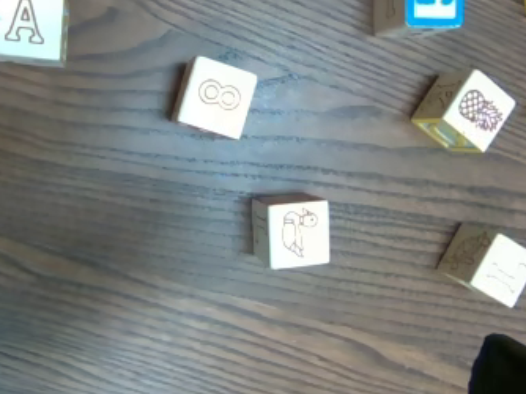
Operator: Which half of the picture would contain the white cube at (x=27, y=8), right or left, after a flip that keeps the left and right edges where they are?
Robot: left
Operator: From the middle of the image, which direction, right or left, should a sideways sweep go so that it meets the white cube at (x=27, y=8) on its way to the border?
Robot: left
